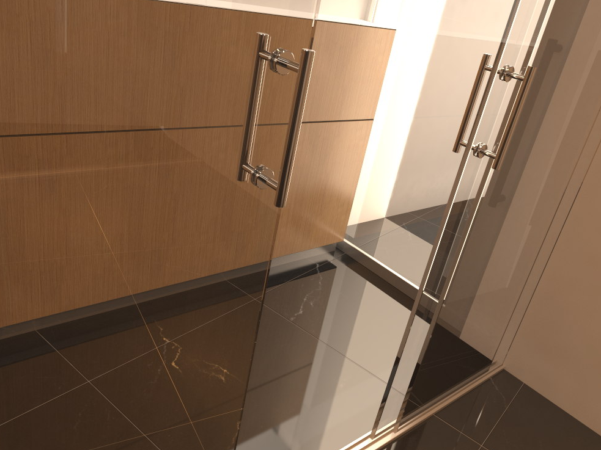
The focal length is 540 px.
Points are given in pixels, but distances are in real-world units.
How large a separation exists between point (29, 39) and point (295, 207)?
2.40 metres

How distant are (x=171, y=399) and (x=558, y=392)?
2083 millimetres

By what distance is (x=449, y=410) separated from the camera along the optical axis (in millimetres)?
2464

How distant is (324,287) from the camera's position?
321cm

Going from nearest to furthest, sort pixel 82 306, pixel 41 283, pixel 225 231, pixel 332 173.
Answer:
pixel 41 283
pixel 82 306
pixel 225 231
pixel 332 173

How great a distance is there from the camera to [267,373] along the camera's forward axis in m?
2.46

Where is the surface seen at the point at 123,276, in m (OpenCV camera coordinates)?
(-0.34, 0.10, 1.03)

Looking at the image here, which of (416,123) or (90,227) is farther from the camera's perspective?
(416,123)

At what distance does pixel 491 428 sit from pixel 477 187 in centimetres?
122

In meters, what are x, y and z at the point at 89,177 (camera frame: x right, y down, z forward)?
(-0.35, -0.08, 0.90)

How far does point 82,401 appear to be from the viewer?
43.5 inches

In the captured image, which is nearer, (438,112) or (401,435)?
(401,435)

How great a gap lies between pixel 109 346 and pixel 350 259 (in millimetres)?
2594

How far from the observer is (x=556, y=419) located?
2545mm

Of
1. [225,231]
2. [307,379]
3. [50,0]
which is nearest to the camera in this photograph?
[50,0]

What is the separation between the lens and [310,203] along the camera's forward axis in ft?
10.5

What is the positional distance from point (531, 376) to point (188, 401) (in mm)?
2013

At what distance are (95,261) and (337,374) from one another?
177cm

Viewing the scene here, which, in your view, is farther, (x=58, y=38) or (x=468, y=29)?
(x=468, y=29)

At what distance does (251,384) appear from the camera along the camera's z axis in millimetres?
2374

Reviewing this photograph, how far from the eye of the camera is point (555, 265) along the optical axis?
2533mm

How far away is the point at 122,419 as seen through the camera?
1.21m

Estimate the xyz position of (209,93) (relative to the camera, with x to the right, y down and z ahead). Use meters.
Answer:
(-0.16, -0.24, 0.98)
